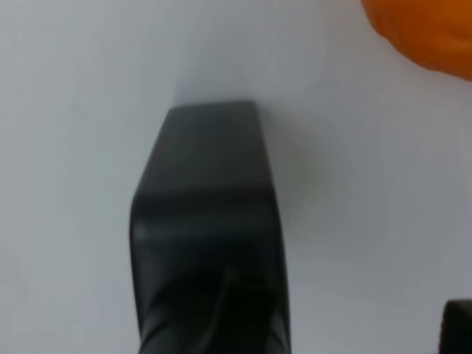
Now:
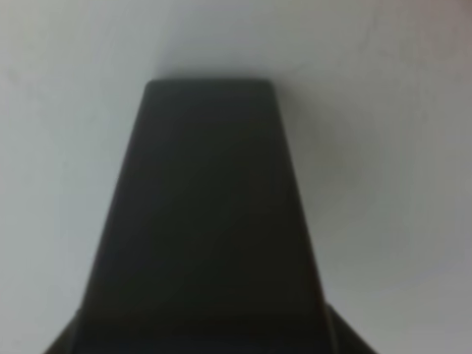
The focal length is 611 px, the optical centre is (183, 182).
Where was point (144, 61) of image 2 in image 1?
[167, 93]
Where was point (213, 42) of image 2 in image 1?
[215, 78]
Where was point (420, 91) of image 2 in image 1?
[363, 112]
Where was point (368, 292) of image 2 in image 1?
[338, 274]
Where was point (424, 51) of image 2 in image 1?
[363, 83]
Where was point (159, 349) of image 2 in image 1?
[192, 213]
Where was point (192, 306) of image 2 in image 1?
[210, 195]
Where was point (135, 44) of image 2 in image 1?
[161, 81]
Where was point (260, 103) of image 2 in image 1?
[249, 113]
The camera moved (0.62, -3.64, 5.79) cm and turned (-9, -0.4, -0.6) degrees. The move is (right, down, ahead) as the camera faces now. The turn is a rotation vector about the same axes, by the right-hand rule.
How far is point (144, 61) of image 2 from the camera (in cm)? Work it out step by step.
Same point in image 1: (167, 93)
Lens distortion: small
Corrected for the turn = (167, 93) rotated by (9, 0.4, 0.6) degrees = (172, -8)
Shift in y = -8 - 61 = -69 px
Pixels from centre = -8 - 182 = -190 px
Depth = (focal length * move down - pixels from centre * move ahead) / shift = (611 * (-3.64) - (-190) * 5.79) / (-69) = (-2224.04 - (-1100.1)) / (-69) = -1123.94 / (-69) = 16.3 cm
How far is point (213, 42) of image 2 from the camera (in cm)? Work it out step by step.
Same point in image 1: (215, 78)
Lens distortion: small
Corrected for the turn = (215, 78) rotated by (9, 0.4, 0.6) degrees = (222, -24)
Shift in y = -24 - 42 = -66 px
Pixels from centre = -24 - 182 = -206 px
Depth = (focal length * move down - pixels from centre * move ahead) / shift = (611 * (-3.64) - (-206) * 5.79) / (-66) = (-2224.04 - (-1192.74)) / (-66) = -1031.3 / (-66) = 15.6 cm
